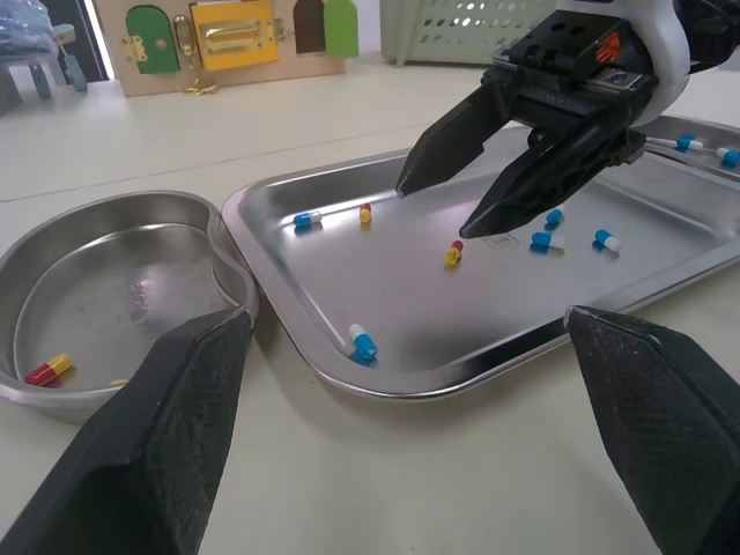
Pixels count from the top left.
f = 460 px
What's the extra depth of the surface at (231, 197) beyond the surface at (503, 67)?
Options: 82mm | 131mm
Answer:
82mm
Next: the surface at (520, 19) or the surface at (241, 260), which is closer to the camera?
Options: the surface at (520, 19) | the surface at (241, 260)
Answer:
the surface at (241, 260)
